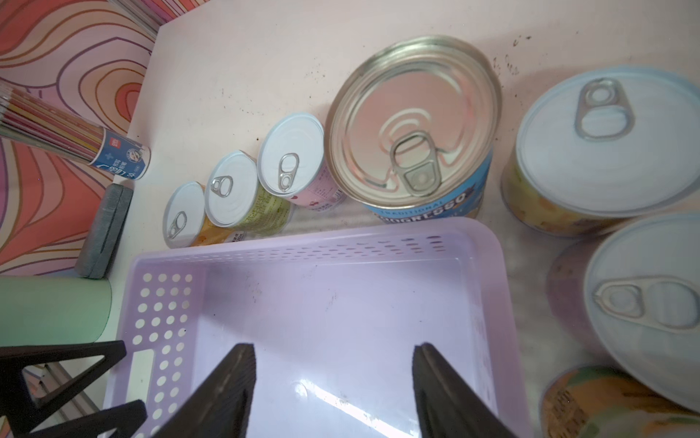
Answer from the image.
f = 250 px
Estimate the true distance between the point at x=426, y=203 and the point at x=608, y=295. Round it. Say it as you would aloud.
Four inches
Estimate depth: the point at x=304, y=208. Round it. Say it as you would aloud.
Eleven inches
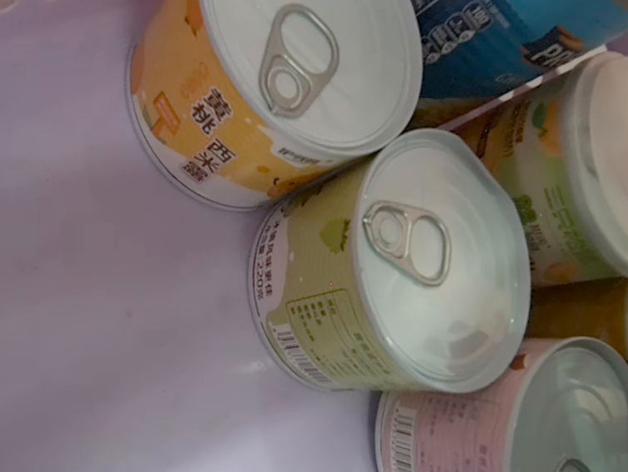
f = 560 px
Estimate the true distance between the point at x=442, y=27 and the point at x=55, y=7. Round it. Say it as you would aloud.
Five inches
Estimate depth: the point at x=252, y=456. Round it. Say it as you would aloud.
Seven inches
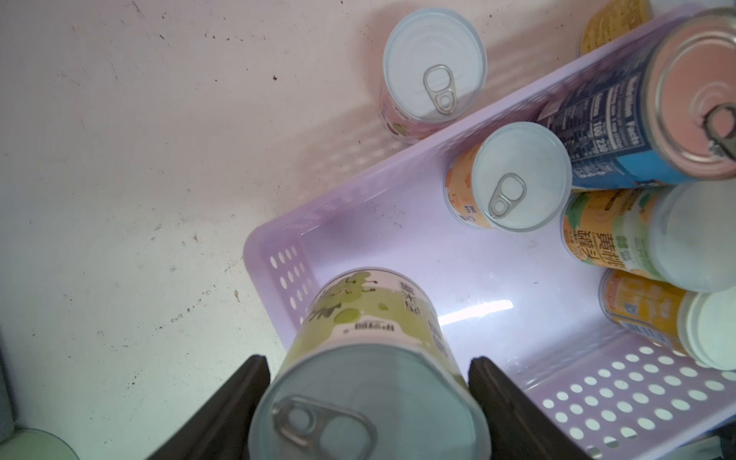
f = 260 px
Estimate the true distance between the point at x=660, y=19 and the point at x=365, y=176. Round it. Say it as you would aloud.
Eight inches
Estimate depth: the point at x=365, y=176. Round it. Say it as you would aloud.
Six inches
